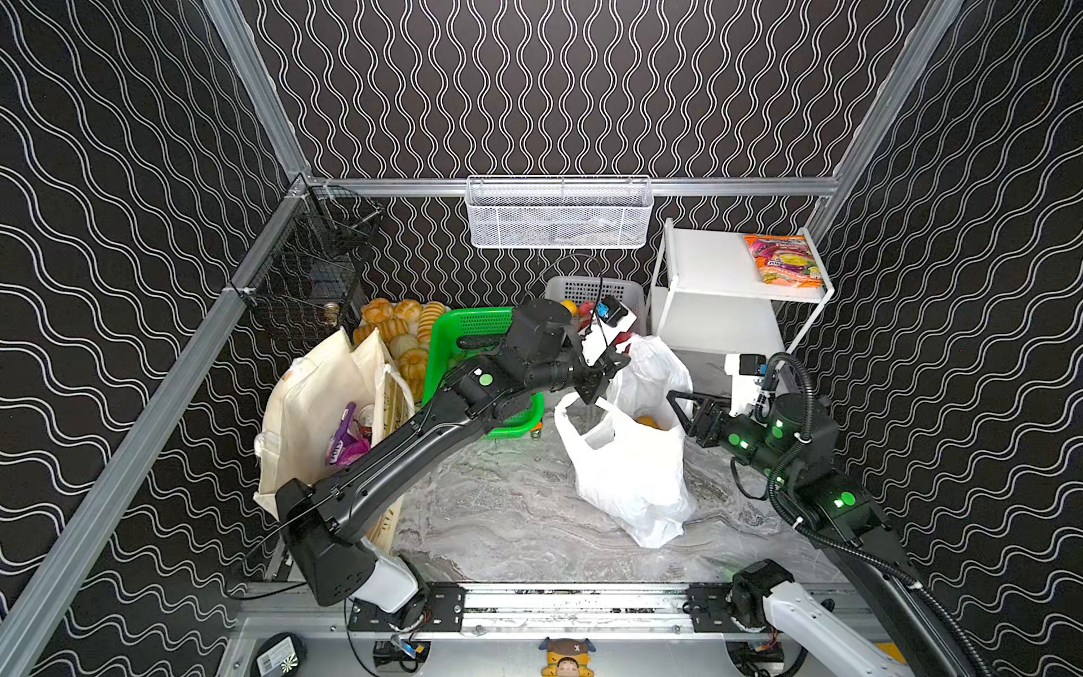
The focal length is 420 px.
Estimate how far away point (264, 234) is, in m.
0.816
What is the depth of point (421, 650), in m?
0.736
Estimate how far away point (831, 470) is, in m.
0.526
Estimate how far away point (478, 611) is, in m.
0.771
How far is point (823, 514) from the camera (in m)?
0.472
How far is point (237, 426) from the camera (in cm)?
75.0
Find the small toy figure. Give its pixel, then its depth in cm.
(567, 656), 69.3 cm
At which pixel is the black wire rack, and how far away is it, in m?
(306, 277), 0.941 m
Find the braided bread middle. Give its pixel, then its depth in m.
(405, 325), 1.164 m
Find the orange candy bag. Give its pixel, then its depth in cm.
(781, 260), 81.2 cm
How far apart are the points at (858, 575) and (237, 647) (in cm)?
95.0
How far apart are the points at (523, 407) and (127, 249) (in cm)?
55.2
